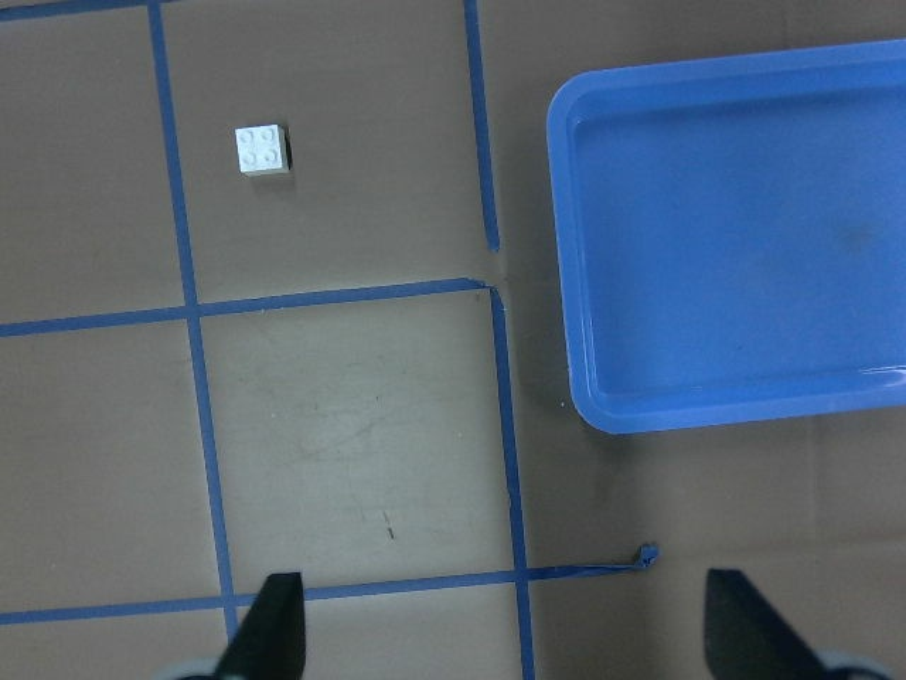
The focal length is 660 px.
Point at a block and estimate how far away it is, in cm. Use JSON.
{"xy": [262, 142], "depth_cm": 49.3}
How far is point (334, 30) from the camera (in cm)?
50.4
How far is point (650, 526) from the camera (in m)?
0.53
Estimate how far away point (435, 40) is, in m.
0.50
